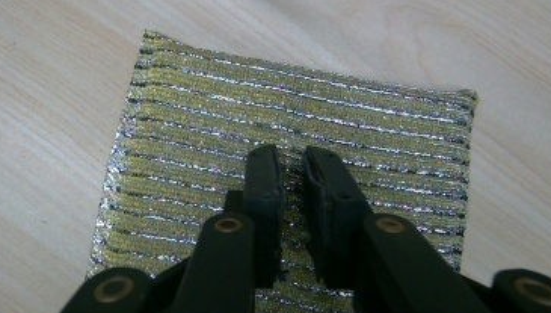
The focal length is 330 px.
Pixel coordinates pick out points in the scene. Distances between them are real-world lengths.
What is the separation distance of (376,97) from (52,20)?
5.15 inches

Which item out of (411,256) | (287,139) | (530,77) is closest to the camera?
(411,256)

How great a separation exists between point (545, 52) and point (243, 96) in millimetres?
121

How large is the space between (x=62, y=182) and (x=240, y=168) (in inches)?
2.69

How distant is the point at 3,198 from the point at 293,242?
0.360 ft

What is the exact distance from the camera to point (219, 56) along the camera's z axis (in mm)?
126

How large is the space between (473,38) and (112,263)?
164 mm

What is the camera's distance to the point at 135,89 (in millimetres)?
123

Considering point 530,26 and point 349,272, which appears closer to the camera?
point 349,272

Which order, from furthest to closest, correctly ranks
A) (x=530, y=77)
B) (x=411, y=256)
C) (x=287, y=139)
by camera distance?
(x=530, y=77) → (x=287, y=139) → (x=411, y=256)

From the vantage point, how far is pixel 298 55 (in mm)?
128

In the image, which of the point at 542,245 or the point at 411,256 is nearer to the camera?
the point at 411,256

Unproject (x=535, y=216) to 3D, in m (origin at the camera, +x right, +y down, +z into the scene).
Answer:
(0.099, 0.023, 0.129)

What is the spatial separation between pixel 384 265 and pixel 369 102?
0.08 metres

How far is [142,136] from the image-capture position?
12.2 centimetres

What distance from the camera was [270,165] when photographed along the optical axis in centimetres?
9.1

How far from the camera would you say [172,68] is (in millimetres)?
124

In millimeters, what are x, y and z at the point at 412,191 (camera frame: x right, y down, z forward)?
(52, 13, 126)

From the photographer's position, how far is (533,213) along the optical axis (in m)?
0.13

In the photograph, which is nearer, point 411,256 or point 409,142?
point 411,256

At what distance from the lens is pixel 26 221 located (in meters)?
0.12

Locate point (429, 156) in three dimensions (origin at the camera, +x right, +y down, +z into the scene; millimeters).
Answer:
(59, 0, 128)

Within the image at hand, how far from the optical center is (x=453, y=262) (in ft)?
0.41
